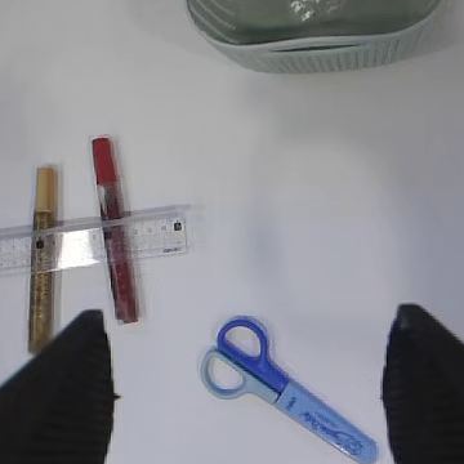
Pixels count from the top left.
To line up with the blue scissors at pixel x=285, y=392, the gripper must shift right.
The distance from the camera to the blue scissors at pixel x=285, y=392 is 15.9 inches.
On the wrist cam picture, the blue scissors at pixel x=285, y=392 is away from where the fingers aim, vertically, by 8.2 inches down.
